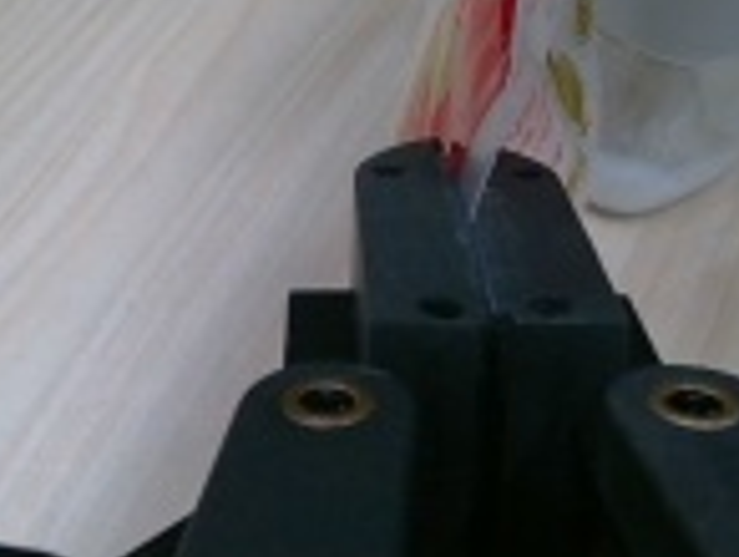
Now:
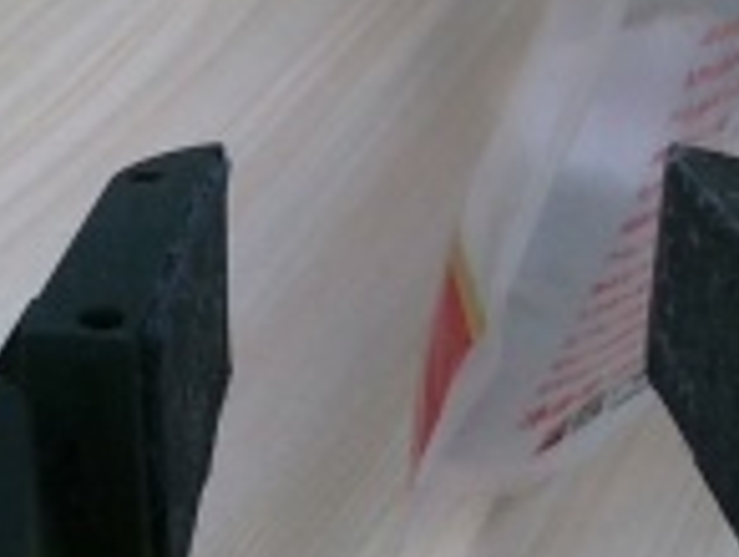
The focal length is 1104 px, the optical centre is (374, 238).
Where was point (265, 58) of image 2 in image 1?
[193, 157]
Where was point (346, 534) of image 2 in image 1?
out of view
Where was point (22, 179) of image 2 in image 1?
out of view
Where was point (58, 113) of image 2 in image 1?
out of view
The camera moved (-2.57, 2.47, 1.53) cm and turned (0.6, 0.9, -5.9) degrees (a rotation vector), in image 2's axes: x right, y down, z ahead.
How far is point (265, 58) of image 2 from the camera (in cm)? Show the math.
In image 1: (193, 157)
Lens distortion: small
With the camera's turn undone = (193, 157) rotated by (-0.6, -0.9, 5.9) degrees = (184, 149)
Disparity in y = 149 - 58 = 91 px
Pixels from centre = 149 - 238 = -89 px
Depth = (focal length * move down - pixels from centre * move ahead) / disparity = (1104 * 2.47 - (-89) * 1.53) / 91 = (2726.88 - (-136.17)) / 91 = 2863.05 / 91 = 31.5 cm
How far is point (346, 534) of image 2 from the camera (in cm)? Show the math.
In image 1: out of view, so can't triangulate
Estimated depth: about 23.5 cm
